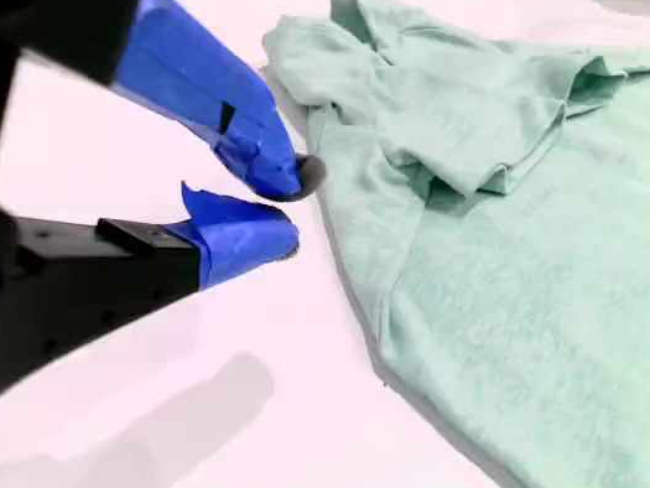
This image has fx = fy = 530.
range to pixel <489, 269> ... 18.3 centimeters
direct distance pixel <363, 362>–pixel <35, 476> ... 8.5 centimeters
pixel <535, 474> / pixel <487, 242> distance ... 9.3 centimeters
pixel <370, 429> distance from pixel <489, 269> ... 7.7 centimeters
estimated depth of pixel <478, 353> ... 15.4 centimeters
pixel <370, 429> observed depth ... 13.9 centimeters
